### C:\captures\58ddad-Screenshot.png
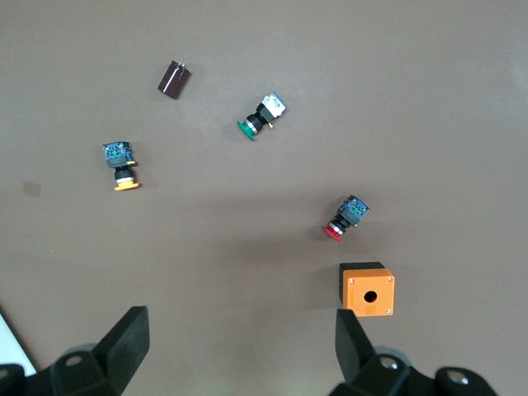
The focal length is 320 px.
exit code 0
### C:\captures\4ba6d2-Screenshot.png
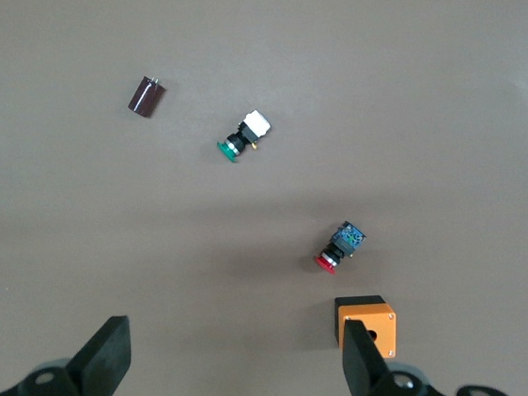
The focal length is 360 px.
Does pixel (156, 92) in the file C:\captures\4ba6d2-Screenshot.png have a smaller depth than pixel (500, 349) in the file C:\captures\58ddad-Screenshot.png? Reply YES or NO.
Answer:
YES.
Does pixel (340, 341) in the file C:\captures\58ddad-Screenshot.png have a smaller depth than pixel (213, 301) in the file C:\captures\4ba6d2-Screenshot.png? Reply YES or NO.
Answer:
YES.
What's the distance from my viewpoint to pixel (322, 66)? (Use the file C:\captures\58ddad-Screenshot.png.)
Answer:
0.516 m.
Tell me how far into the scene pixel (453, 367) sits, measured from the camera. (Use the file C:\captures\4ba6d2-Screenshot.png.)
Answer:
0.608 m.
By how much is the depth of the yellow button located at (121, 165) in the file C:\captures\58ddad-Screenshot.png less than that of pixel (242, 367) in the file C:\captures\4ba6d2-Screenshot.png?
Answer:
0.084 m.
